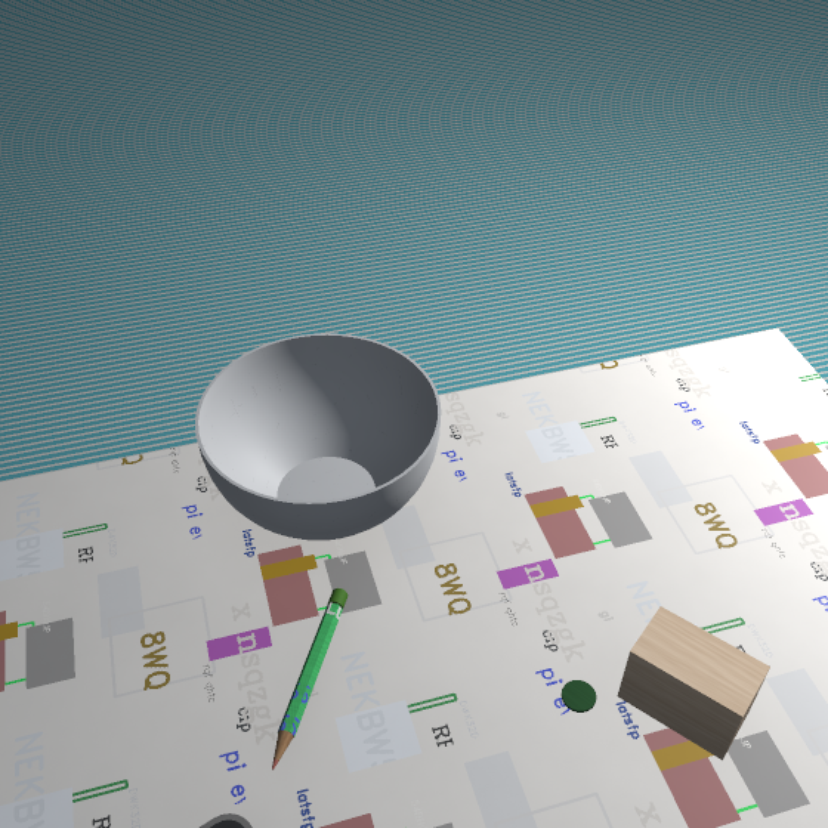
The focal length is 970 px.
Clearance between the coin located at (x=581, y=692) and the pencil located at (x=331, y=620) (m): 0.132 m
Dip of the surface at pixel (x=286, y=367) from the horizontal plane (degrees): 79°
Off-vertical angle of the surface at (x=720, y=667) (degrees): 90°
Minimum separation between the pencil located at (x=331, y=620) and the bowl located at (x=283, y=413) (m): 0.029 m
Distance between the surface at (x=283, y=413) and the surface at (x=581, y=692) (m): 0.265 m
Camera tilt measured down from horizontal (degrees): 44°
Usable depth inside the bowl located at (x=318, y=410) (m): 0.074 m
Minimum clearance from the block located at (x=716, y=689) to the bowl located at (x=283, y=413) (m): 0.150 m
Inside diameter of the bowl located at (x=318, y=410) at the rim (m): 0.143 m
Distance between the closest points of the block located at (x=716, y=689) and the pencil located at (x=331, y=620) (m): 0.162 m
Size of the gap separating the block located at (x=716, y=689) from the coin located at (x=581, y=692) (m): 0.012 m
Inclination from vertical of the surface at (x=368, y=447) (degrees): 49°
